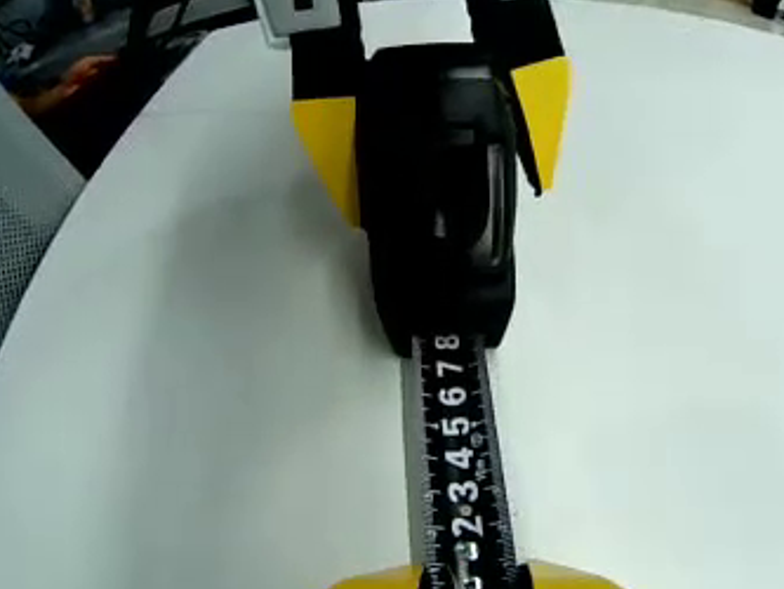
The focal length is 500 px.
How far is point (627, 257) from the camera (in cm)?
19.7
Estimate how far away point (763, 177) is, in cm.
24.0
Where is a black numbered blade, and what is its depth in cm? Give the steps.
Pixel: (464, 503)
Edge pixels: (422, 475), (499, 469)
Size in pixels = √((499 − 422)² + (475 − 469)²) = 77 px
Actual size ≈ 2.1 cm
Distance = focal length × actual size / size in pixels = 500 × 2.1 / 77 = 13.6 cm
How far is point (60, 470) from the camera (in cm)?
13.6
